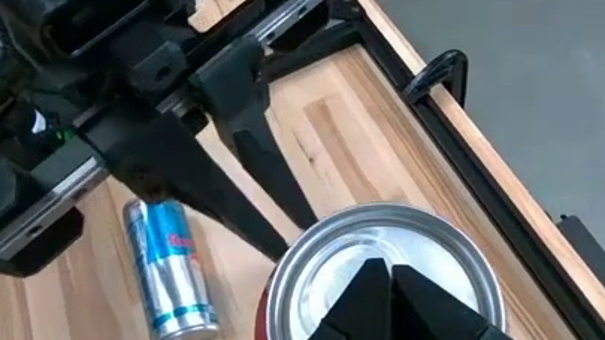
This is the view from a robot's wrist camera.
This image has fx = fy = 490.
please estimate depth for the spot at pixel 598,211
124.6 cm.

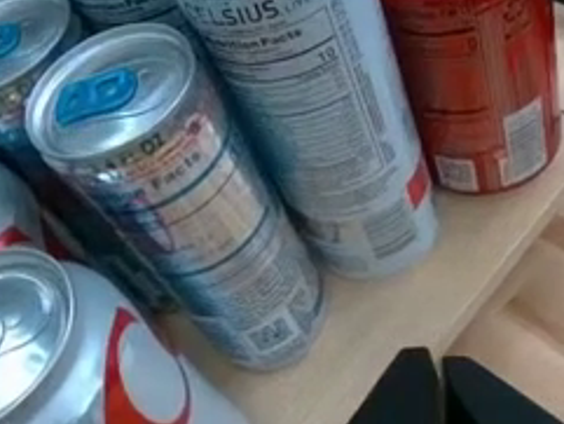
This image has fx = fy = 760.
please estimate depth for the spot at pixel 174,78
21.8 cm.

